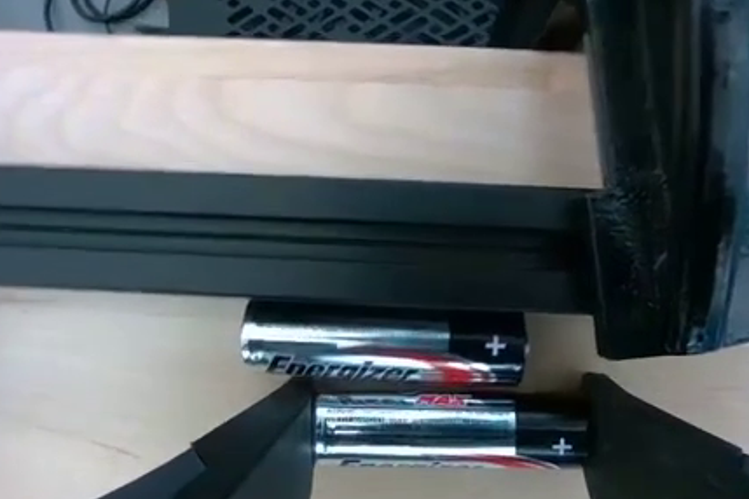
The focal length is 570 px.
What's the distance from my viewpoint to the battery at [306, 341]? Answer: 8.7 centimetres
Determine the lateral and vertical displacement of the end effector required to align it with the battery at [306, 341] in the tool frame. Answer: Left by 2.4 centimetres / up by 2.1 centimetres
